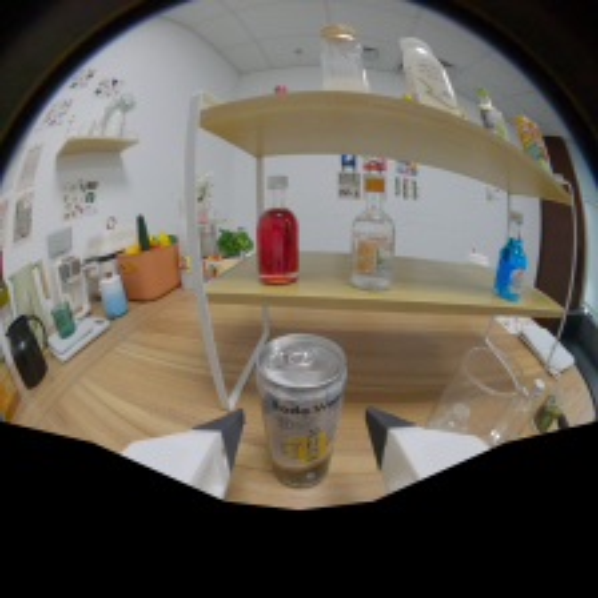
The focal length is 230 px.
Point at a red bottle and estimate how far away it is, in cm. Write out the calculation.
Location: (278, 233)
Endpoints: (257, 230), (297, 230)
Apparent size = 297 - 257 = 40 px
Physical size ≈ 3.5 cm
Distance = focal length · physical size / apparent size = 230 · 3.5 / 40 = 20.1 cm
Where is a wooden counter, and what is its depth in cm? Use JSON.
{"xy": [148, 388], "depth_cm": 27.8}
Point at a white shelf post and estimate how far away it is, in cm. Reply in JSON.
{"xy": [196, 268], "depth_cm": 18.8}
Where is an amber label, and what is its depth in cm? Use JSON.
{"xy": [372, 241], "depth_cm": 18.1}
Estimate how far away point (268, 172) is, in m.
1.794
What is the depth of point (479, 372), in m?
0.148
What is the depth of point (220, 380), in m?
0.238
